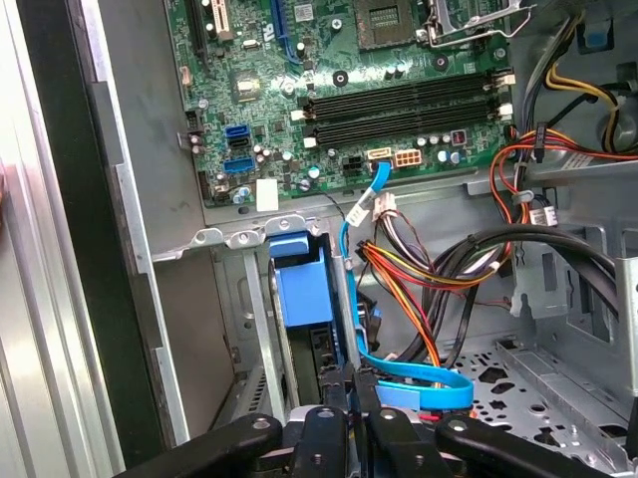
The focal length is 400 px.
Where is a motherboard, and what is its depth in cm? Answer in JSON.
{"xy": [304, 92], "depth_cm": 30.7}
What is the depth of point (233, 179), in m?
0.313
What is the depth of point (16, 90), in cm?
32.7
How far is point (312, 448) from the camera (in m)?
0.091
